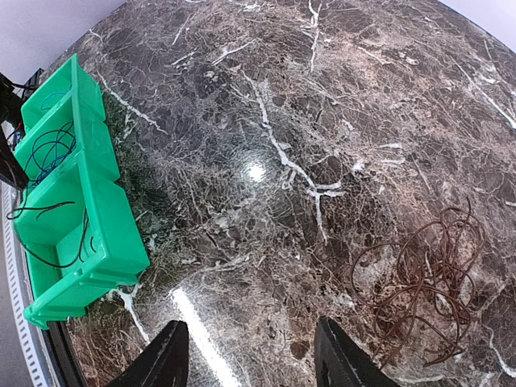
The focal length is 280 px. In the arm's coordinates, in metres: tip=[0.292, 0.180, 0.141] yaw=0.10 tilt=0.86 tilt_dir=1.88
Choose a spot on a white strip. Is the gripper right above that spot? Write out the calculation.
White strip: pixel (197, 330)
Where the gripper would land: (289, 315)
Gap right in the picture ≈ -0.083 m
Gap up in the picture ≈ -0.016 m
Picture right, in the arm's axes = (cos(yaw), sin(yaw)) = (cos(0.10), sin(0.10)) = (0.995, 0.100)
Picture up, in the arm's axes = (-sin(yaw), cos(yaw)) = (-0.100, 0.995)
Move = gap right × picture right + gap up × picture up = -0.083 × (0.995, 0.100) + (-0.016) × (-0.100, 0.995) = (-0.081, -0.024) m
New position = tip + move = (0.292, 0.180) + (-0.081, -0.024) = (0.211, 0.156) m
Distance to move = √((-0.081)² + (-0.024)²) = 0.084 m
Lined up (within 0.02 m)? 0.084 ≥ 0.02, so no
